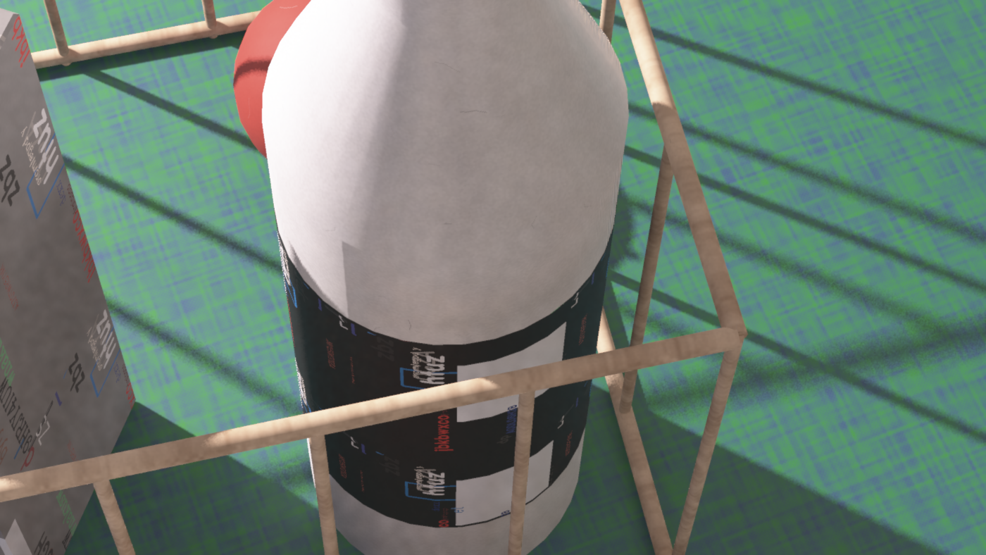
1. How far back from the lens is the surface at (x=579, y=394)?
Approximately 55.1 centimetres
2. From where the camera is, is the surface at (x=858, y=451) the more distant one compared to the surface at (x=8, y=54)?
Yes
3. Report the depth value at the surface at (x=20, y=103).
Approximately 47.8 centimetres
